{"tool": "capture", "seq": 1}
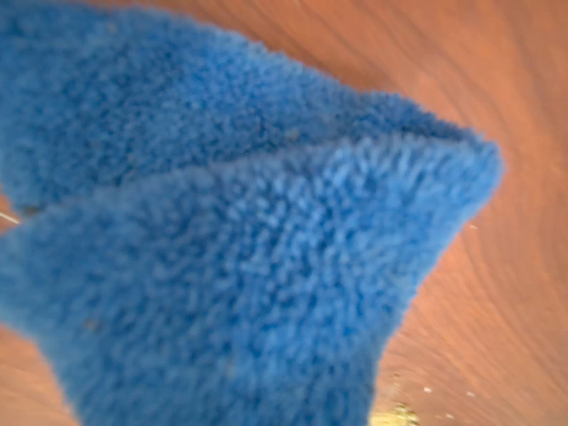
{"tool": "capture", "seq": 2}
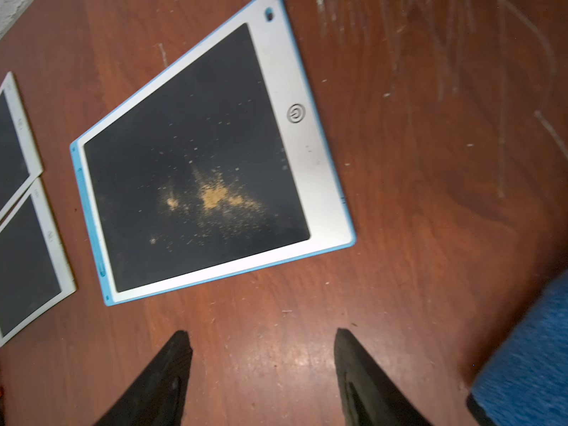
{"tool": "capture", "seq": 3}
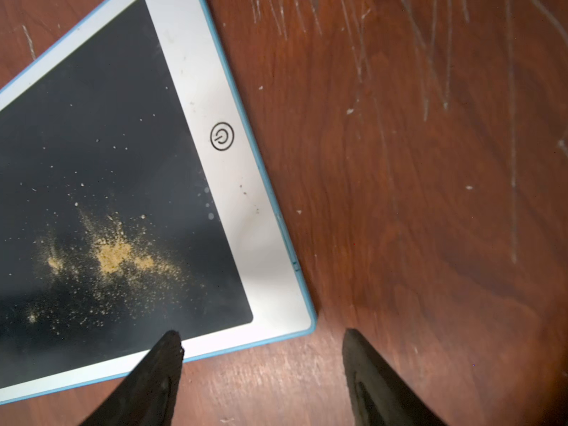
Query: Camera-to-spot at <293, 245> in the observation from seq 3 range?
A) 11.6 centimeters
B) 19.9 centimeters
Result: A)
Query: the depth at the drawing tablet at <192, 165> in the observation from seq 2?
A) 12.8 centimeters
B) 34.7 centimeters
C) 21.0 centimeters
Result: C)
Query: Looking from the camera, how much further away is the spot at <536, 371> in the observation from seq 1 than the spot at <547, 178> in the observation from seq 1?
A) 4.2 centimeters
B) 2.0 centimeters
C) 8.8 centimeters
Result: A)
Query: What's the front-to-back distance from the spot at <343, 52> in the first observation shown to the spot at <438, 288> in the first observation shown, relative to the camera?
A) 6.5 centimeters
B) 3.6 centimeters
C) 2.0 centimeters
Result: B)
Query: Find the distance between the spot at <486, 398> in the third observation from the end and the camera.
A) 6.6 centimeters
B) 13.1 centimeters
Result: B)
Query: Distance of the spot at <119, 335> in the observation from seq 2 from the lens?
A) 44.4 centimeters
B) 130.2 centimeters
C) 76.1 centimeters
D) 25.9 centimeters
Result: D)
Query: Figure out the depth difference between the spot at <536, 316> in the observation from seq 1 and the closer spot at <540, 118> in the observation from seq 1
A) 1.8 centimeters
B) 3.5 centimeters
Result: B)
